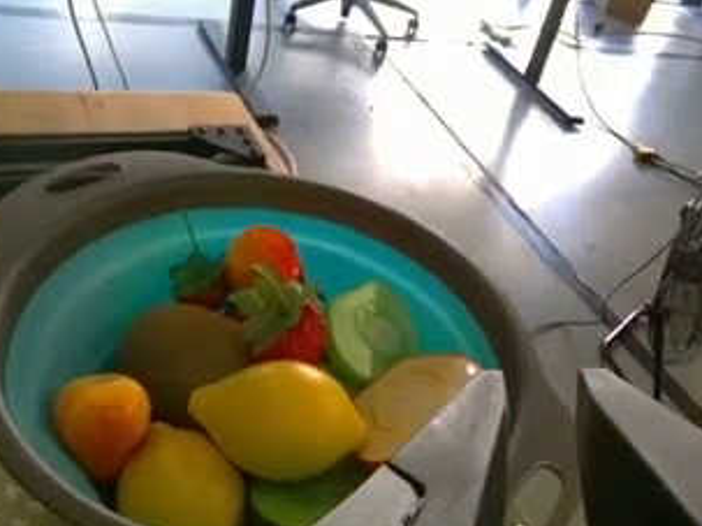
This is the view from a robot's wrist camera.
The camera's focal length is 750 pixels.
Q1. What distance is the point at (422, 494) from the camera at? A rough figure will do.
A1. roughly 7 cm

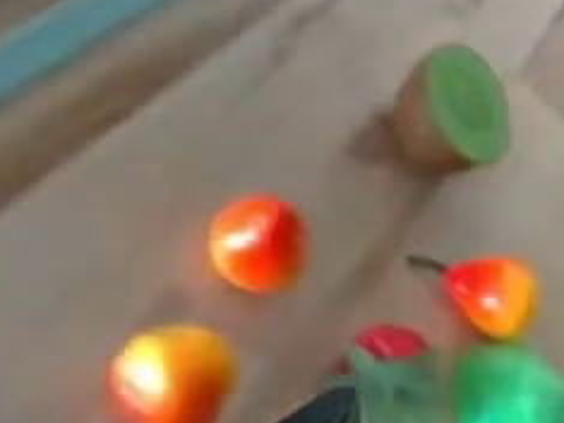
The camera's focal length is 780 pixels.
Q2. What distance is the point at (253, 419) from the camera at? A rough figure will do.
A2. roughly 24 cm

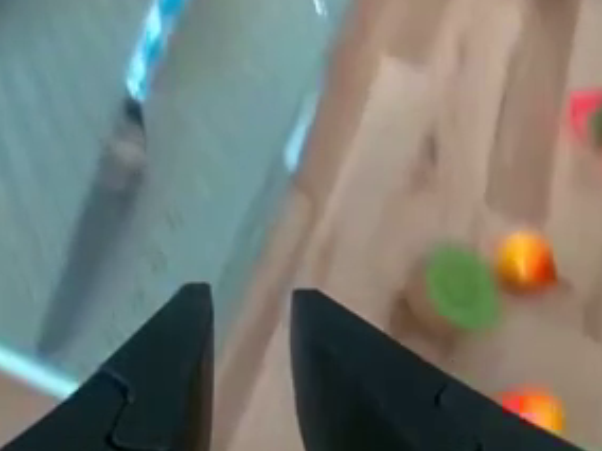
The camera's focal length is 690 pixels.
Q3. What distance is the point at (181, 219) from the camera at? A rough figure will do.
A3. roughly 24 cm

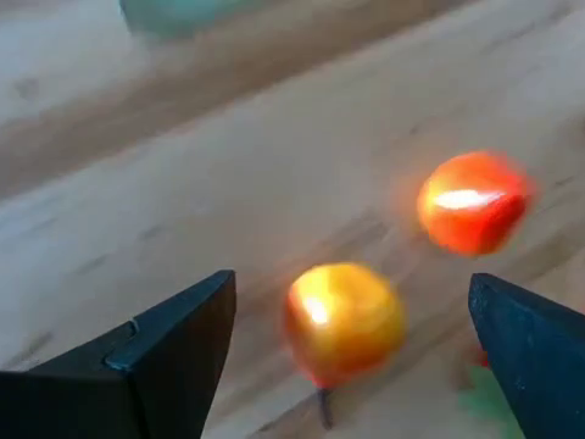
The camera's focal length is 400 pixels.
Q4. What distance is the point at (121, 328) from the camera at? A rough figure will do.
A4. roughly 7 cm

